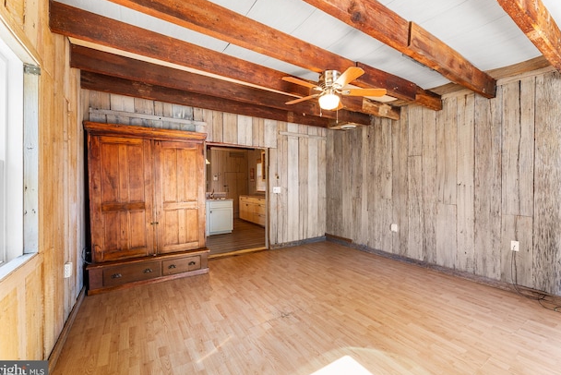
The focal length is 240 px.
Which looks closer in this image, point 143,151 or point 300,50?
point 300,50

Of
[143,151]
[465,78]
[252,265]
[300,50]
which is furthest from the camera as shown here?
[252,265]

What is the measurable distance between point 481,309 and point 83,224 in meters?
4.90

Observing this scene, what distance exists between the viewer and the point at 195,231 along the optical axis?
3737mm

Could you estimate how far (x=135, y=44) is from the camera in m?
2.18

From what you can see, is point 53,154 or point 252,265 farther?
point 252,265

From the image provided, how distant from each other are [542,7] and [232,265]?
457 cm

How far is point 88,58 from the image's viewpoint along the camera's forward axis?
8.40ft

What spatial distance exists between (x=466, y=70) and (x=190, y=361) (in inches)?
161

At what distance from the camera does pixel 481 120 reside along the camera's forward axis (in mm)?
3454

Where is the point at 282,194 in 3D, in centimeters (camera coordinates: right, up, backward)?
(5, -15, -528)

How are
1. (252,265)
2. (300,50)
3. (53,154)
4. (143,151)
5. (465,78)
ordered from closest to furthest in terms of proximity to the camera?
1. (53,154)
2. (300,50)
3. (465,78)
4. (143,151)
5. (252,265)

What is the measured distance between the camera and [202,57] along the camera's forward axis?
2.55 meters

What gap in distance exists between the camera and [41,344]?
1.72m

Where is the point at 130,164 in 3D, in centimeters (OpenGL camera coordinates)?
(-202, 31, -326)

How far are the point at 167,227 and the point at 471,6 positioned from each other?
162 inches

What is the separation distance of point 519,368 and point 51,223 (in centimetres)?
376

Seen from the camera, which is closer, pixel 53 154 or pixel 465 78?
pixel 53 154

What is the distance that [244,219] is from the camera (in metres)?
8.32

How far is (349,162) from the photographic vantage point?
5.36 meters

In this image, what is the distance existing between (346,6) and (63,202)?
2.83 m

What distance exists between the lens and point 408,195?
14.2 feet

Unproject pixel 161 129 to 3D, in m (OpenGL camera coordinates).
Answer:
(-1.66, 0.81, -3.38)
